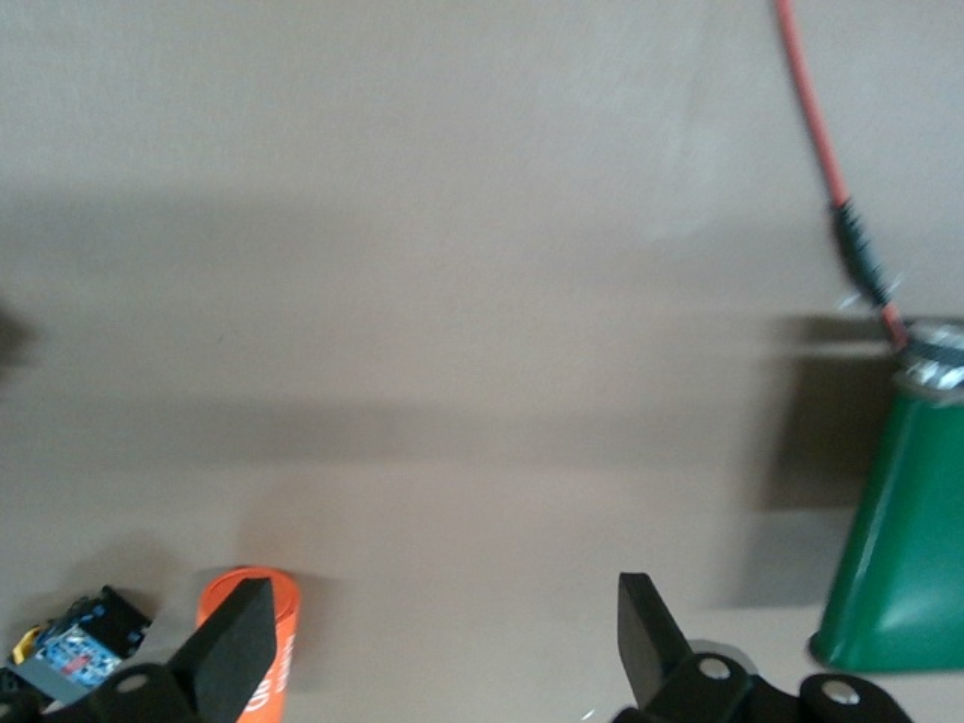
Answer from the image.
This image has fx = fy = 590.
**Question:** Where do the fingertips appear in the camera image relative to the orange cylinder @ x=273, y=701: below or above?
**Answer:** Above

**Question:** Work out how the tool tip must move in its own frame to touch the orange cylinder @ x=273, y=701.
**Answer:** Left 97 millimeters, down 116 millimeters, forward 117 millimeters

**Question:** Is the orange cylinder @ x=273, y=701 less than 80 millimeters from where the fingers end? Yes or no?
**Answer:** No

